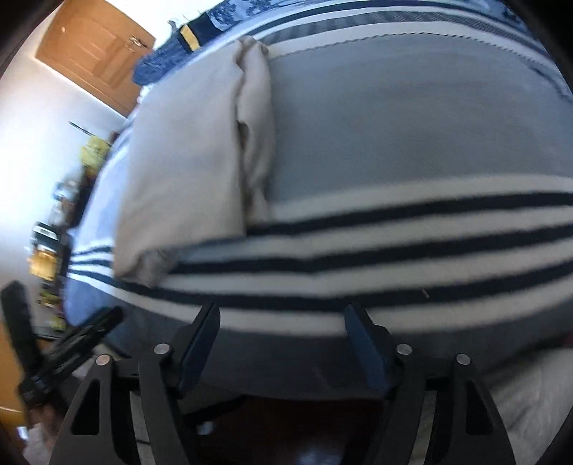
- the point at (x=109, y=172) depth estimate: 438 millimeters.
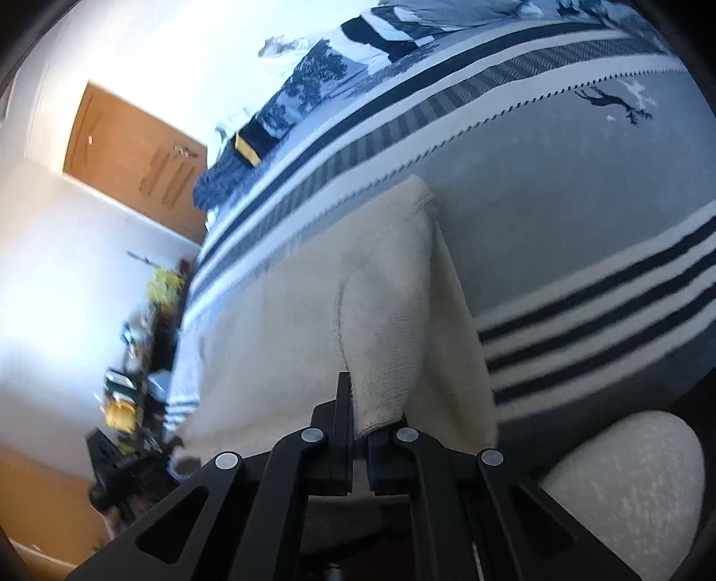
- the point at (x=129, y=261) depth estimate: 1661 millimeters.
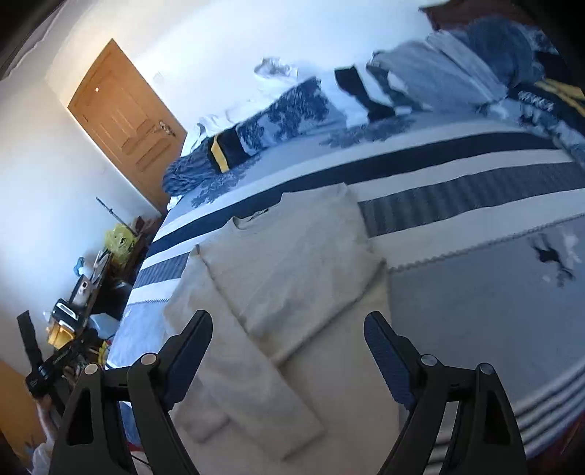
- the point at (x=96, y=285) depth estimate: 1102 millimeters.
